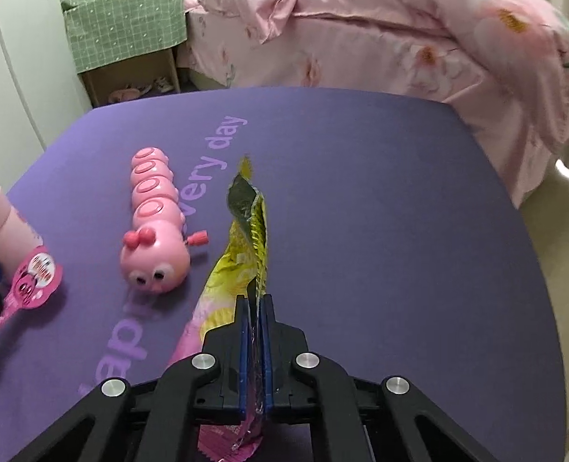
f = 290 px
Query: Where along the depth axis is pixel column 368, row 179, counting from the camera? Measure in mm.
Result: Maybe 209 millimeters.
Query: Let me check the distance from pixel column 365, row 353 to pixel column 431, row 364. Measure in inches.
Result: Best guess: 1.4 inches.
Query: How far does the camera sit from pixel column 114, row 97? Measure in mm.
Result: About 1611 millimeters from the camera.
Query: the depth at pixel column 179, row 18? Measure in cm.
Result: 118.4 centimeters.
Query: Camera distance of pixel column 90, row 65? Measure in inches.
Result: It's roughly 46.2 inches from the lens.
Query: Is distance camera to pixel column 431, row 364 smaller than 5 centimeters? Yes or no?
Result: no
